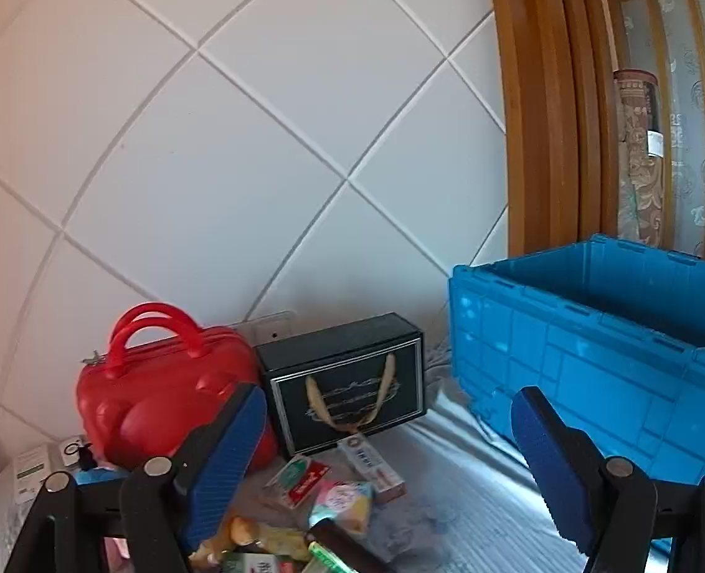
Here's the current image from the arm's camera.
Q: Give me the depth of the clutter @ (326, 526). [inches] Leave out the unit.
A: 15.4
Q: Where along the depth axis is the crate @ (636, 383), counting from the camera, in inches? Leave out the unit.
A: 11.1
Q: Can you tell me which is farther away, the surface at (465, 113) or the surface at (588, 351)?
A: surface at (465, 113)
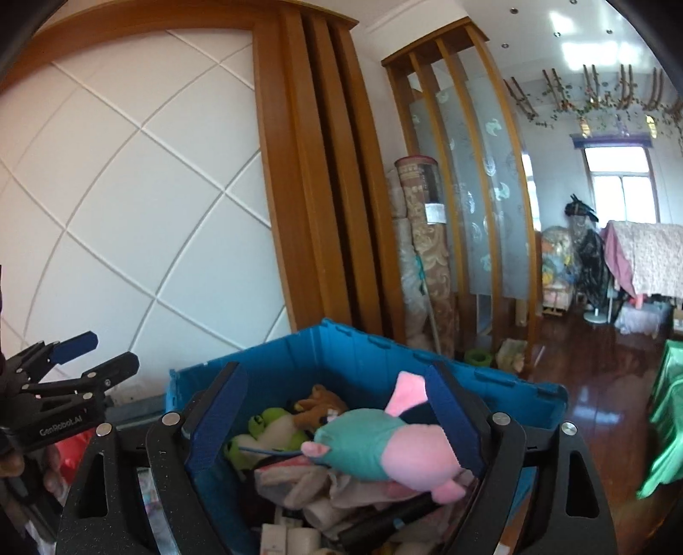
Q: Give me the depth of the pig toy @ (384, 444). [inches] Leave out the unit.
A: 9.1
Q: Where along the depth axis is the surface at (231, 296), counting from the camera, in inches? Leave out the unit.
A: 32.7
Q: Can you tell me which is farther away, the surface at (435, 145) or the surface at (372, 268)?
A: surface at (435, 145)
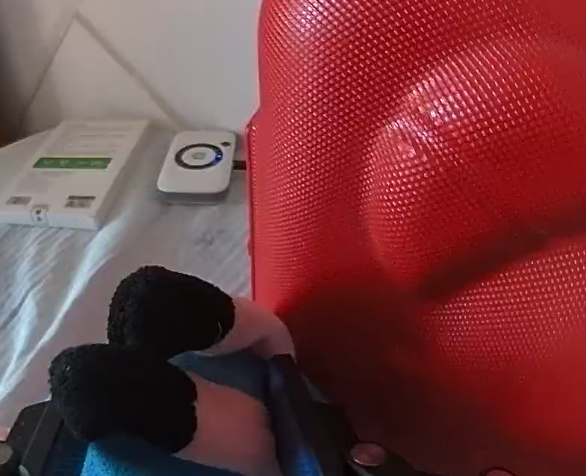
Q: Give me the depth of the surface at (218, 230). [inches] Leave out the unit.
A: 13.3
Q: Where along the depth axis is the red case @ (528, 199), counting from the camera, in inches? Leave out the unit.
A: 2.9
